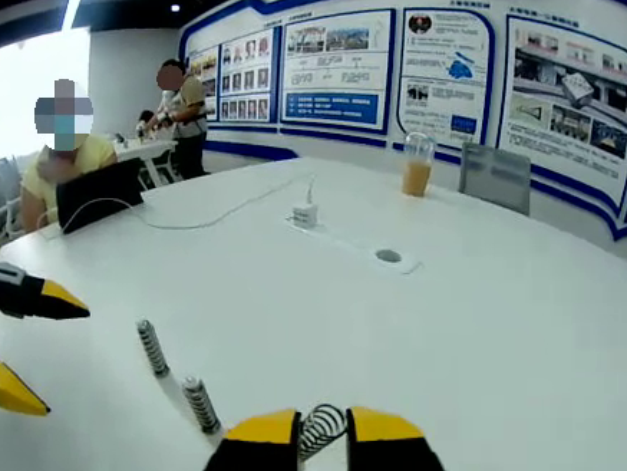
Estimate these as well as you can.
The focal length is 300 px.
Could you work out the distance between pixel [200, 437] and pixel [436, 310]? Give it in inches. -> 11.4
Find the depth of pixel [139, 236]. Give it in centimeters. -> 49.5
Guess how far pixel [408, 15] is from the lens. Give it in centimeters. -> 172.6
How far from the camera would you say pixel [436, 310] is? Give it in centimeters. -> 33.4
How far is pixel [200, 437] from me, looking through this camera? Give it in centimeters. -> 17.6
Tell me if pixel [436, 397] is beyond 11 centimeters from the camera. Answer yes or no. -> yes
